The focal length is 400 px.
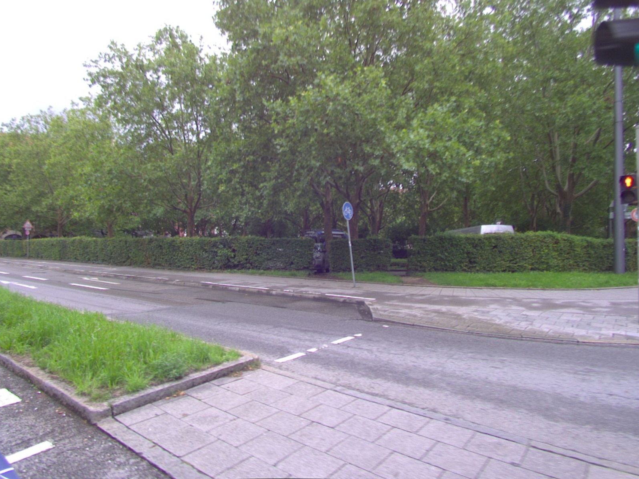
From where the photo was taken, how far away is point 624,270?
59.8 feet

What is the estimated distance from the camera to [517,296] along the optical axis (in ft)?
38.7

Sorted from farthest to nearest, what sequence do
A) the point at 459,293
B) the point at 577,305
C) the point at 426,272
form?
the point at 426,272 > the point at 459,293 > the point at 577,305

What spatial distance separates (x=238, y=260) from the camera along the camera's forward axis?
1992 cm

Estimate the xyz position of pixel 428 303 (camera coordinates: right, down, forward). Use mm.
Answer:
(2806, 1624, 10615)

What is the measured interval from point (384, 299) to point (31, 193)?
4310 cm

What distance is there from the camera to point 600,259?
1943 centimetres

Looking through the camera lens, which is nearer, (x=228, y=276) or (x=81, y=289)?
(x=81, y=289)

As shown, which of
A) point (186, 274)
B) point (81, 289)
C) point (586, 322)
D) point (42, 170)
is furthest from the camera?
point (42, 170)

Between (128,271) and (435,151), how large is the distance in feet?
63.4

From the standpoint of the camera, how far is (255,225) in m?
59.2

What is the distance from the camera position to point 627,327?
25.7 feet

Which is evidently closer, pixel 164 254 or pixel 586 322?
pixel 586 322

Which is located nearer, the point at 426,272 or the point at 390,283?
the point at 390,283

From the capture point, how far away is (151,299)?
11.7 m

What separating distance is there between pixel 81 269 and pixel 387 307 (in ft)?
75.8

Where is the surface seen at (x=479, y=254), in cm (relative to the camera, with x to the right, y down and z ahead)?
(695, 65, 1810)

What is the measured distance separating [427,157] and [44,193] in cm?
4614

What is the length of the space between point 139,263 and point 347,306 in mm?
18058

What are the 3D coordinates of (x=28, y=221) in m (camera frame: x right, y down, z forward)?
(-34.91, -2.06, 45.24)

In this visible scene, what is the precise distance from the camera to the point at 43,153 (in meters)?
38.4

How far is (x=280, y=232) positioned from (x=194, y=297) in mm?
45777

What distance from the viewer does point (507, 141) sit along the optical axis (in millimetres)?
14314
